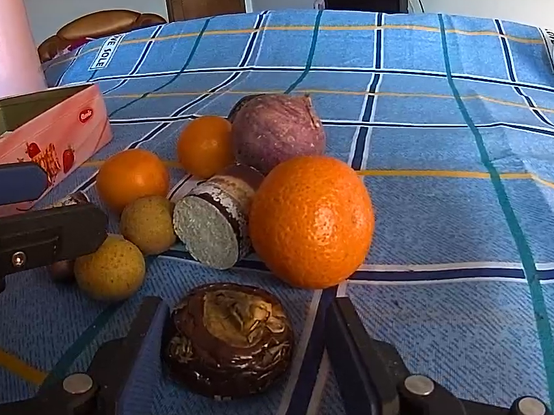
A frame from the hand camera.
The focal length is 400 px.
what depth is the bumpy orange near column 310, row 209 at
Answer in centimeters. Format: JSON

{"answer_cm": 12.3}

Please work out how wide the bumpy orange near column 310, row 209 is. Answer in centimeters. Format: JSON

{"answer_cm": 4.3}

